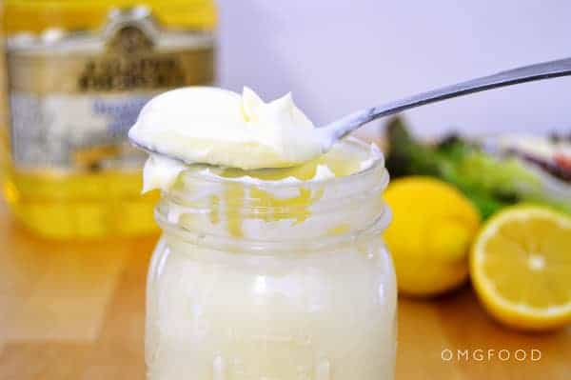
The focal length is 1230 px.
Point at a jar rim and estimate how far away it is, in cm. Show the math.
Position in the image: (279, 208)
Opposite edges: (155, 215), (383, 202)
Size in the image = √((383 − 155)² + (215 − 202)²) = 228 px
Actual size ≈ 7.2 cm
Distance = focal length × actual size / size in the image = 1230 × 7.2 / 228 = 38.8 cm
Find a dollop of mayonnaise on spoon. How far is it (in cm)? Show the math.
Position in the image: (226, 129)
Opposite edges: (138, 121), (319, 140)
Size in the image = √((319 − 138)² + (140 − 121)²) = 182 px
Actual size ≈ 5.8 cm
Distance = focal length × actual size / size in the image = 1230 × 5.8 / 182 = 39.2 cm
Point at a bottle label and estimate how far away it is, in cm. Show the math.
Position in the image: (94, 91)
Opposite edges: (10, 135), (205, 34)
Size in the image = √((205 − 10)² + (135 − 34)²) = 220 px
Actual size ≈ 11.1 cm
Distance = focal length × actual size / size in the image = 1230 × 11.1 / 220 = 62.1 cm
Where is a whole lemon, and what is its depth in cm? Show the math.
Position in the image: (429, 234)
Opposite edges: (424, 177), (434, 294)
Size in the image = √((434 − 424)² + (294 − 177)²) = 117 px
Actual size ≈ 5.1 cm
Distance = focal length × actual size / size in the image = 1230 × 5.1 / 117 = 53.6 cm
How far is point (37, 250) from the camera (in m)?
0.617
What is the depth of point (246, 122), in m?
0.397
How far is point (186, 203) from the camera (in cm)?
39.5
